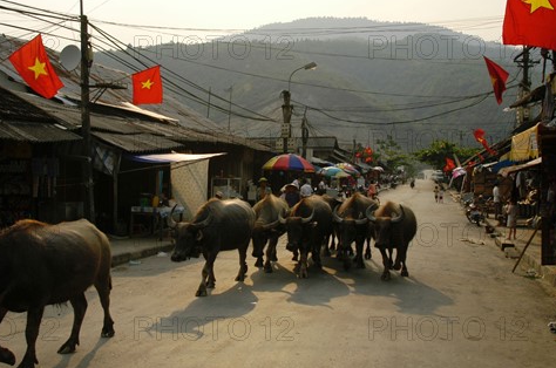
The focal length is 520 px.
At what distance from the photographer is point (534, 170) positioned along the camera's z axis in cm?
1789

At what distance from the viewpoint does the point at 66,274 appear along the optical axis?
5859 mm

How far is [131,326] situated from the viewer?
7449 millimetres

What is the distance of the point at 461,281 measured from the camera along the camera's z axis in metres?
11.1

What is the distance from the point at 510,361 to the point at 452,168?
57.0m

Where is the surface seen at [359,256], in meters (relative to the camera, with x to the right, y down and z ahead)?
(1.90, 1.69, 12.48)

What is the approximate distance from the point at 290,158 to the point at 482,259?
10.5 metres

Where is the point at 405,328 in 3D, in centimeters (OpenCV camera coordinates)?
(177, 202, 747)

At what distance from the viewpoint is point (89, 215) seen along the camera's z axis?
1346 centimetres

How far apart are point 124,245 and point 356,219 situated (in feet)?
21.6

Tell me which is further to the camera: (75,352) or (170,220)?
(170,220)

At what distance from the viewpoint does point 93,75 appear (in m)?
23.2

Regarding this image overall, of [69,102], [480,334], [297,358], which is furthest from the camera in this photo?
[69,102]

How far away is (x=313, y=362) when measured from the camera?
5.99 m

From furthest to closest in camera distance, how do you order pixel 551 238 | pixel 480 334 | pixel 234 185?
1. pixel 234 185
2. pixel 551 238
3. pixel 480 334

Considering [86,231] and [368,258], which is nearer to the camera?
[86,231]

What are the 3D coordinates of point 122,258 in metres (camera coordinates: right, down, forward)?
(-3.91, 1.87, 13.03)

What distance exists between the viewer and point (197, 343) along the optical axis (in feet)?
21.7

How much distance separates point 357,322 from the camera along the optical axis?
7658 mm

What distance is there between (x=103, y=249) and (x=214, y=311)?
226 cm

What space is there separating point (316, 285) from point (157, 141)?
31.4 feet

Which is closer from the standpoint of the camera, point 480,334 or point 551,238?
point 480,334

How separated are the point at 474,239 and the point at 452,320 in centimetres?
1162
